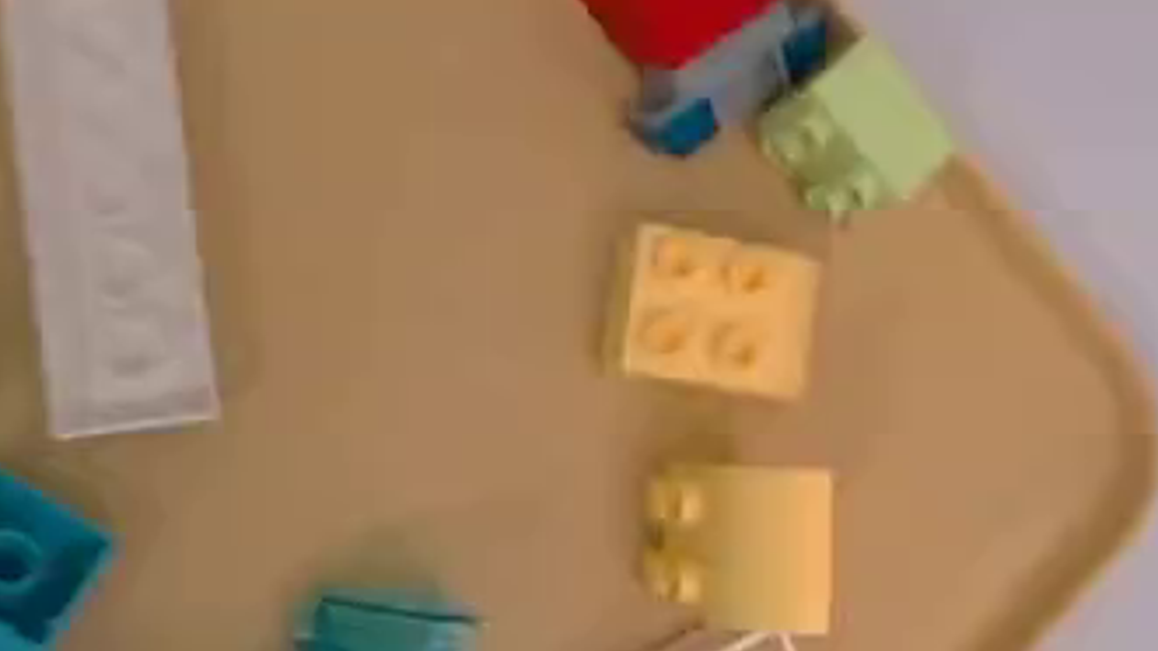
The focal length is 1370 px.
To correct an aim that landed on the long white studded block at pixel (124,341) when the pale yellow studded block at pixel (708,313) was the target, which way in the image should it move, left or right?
Right
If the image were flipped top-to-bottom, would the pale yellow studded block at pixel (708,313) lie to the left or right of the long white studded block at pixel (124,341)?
Right
